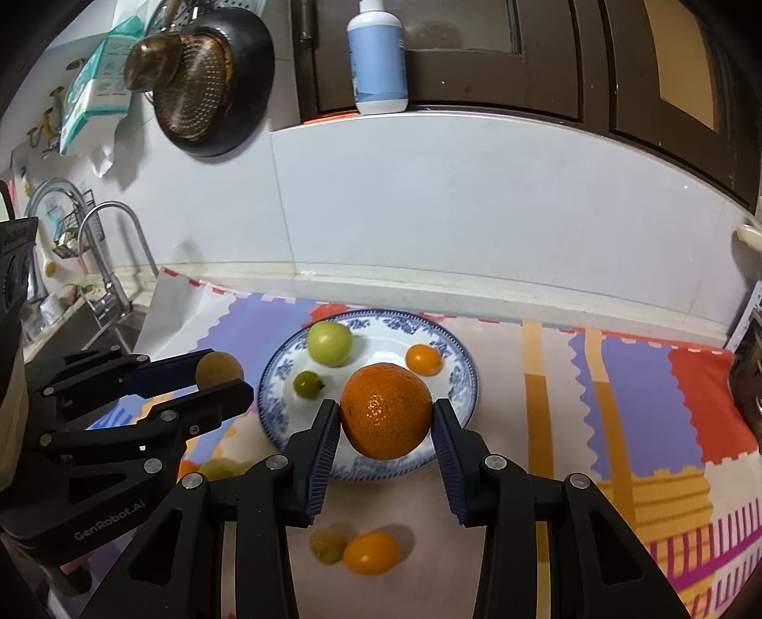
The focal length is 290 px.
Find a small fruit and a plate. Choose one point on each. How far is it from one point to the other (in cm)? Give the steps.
Small fruit: pixel (329, 340), depth ≈ 29.0 cm
Plate: pixel (382, 334), depth ≈ 34.6 cm
Offset across the image ≈ 5.3 cm
Depth offset = 34.6 − 29.0 = 5.6 cm
Straight-line distance = √(offset across the image² + depth offset²) = √(5.3² + 5.6²) = 7.7 cm
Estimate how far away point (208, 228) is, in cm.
39.5
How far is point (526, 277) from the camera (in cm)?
31.5
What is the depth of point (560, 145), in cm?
21.1
